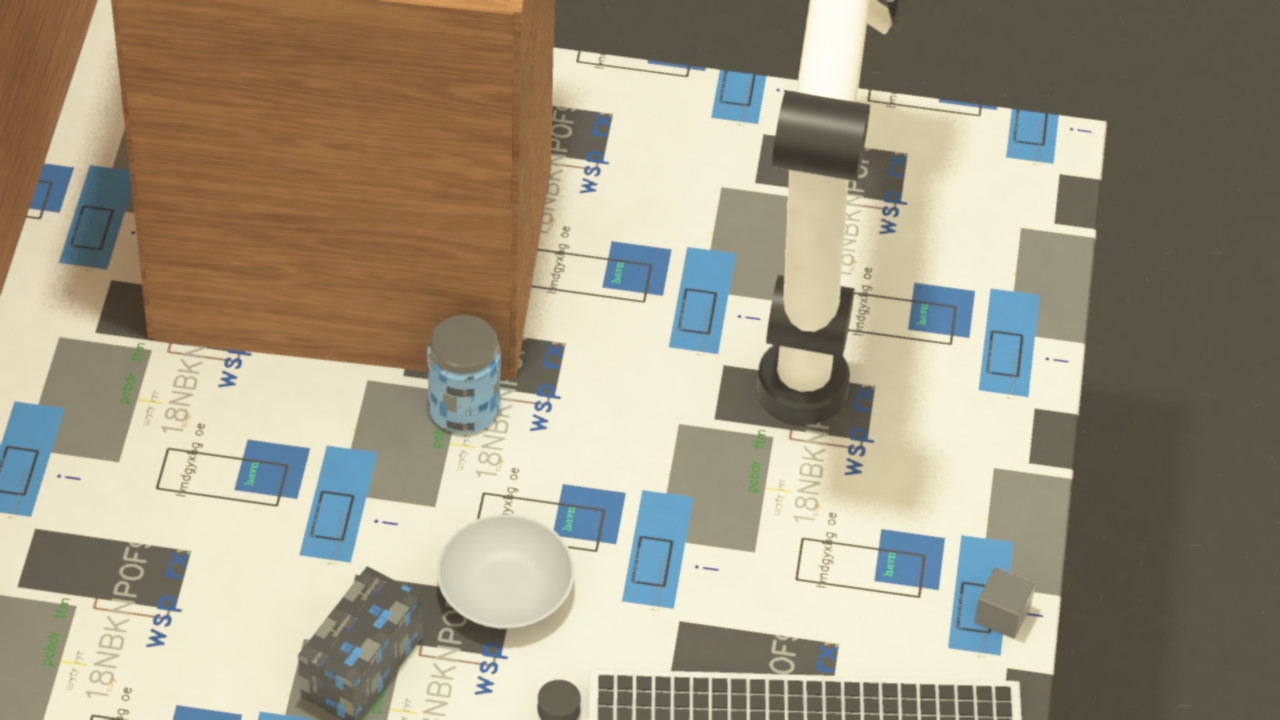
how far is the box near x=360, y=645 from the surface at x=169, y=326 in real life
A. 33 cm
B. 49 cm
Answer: B
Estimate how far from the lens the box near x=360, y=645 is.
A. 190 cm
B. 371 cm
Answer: B
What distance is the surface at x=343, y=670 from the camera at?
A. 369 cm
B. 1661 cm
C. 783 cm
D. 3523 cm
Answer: A
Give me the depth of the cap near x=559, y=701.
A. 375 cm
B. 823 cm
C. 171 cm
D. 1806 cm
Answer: A
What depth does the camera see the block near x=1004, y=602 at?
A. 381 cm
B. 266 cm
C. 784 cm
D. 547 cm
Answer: A
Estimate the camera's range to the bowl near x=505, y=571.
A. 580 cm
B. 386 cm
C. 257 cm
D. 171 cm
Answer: B
